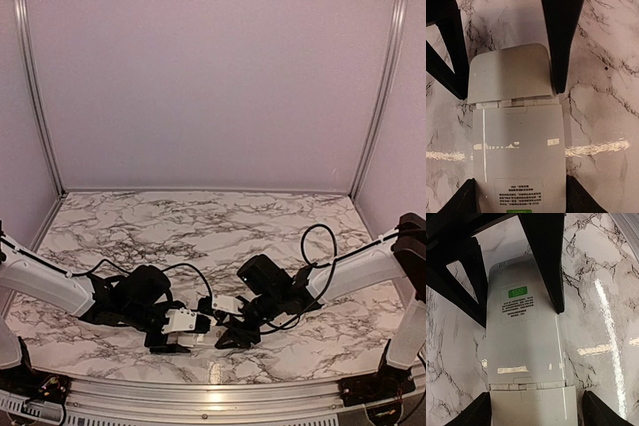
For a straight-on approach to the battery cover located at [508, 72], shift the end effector 0.7 cm left and 6.1 cm up.
